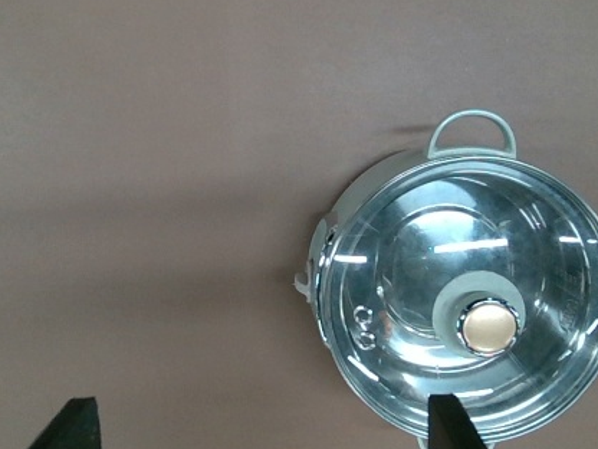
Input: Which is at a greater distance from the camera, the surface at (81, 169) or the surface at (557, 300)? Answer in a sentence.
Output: Of the surface at (81, 169) and the surface at (557, 300), the camera is farther from the surface at (81, 169).
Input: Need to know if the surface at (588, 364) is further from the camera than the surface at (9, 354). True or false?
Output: False.
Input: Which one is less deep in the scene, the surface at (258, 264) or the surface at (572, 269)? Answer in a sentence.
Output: Comparing the surface at (258, 264) with the surface at (572, 269), the nearer to the camera is the surface at (572, 269).
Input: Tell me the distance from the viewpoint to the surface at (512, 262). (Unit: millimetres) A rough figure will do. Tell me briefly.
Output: The depth at the surface at (512, 262) is 524mm.
